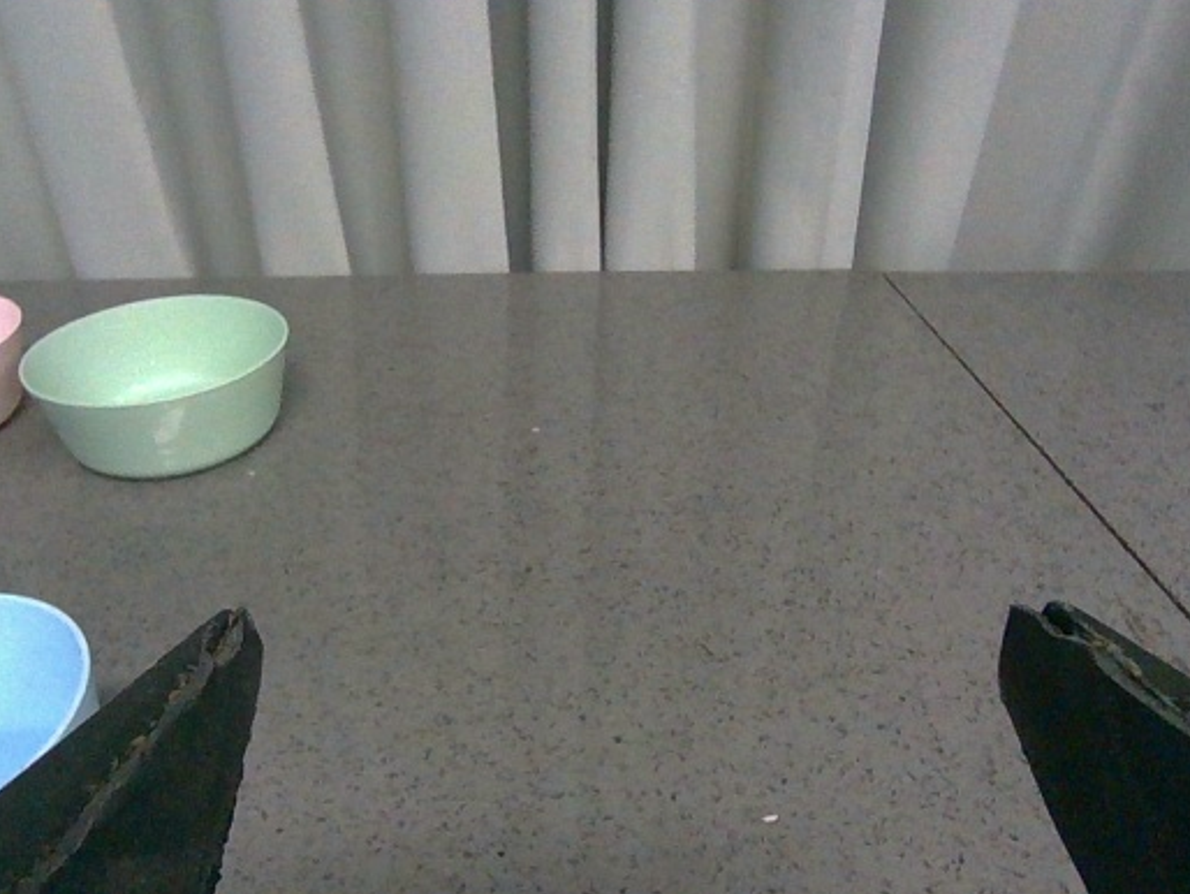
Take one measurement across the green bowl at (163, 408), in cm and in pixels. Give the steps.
Real span ≈ 10.0 cm
Edges: (44, 407), (283, 367)
Span in pixels = √((283 - 44)² + (407 - 367)²) = 242 px
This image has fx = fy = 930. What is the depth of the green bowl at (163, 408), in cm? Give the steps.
Depth = focal length × real span / span in pixels = 930 × 10.0 / 242 = 38.4 cm
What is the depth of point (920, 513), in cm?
38.3
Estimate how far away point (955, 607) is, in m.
0.33
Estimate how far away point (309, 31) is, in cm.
57.1
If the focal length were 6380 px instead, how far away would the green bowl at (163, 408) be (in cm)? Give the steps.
Depth = focal length × real span / span in pixels = 6380 × 10.0 / 242 = 263.6 cm
